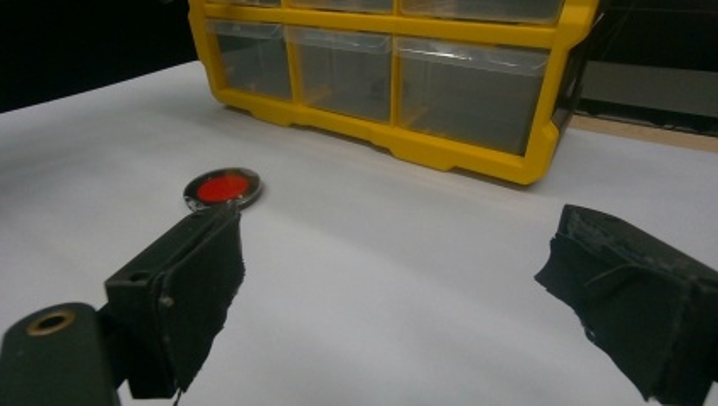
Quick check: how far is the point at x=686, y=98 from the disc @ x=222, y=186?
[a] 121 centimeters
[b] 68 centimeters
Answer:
a
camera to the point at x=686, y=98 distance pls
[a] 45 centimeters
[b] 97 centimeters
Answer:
b
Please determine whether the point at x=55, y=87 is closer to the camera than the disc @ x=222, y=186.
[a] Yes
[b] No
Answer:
b
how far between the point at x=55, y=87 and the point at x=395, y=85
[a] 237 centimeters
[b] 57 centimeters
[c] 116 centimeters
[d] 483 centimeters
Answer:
b
